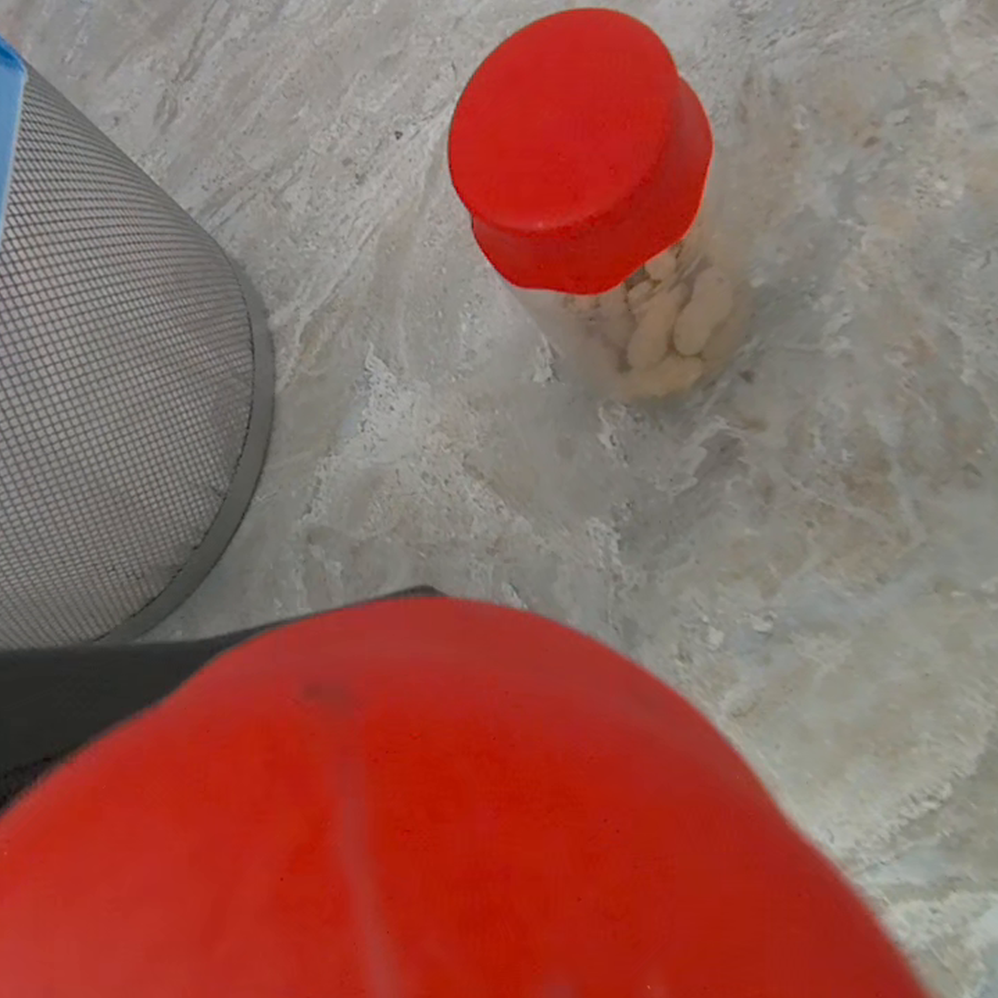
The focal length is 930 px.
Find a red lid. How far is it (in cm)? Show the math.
Pixel: (576, 120)
Endpoints: (506, 39), (644, 261)
Span in the image = √((644 - 506)² + (261 - 39)²) = 261 px
Physical span ≈ 7.2 cm
Distance = focal length · physical span / span in the image = 930 · 7.2 / 261 = 25.7 cm
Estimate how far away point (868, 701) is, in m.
0.296
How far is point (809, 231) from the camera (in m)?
0.348
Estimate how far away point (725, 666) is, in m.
0.319
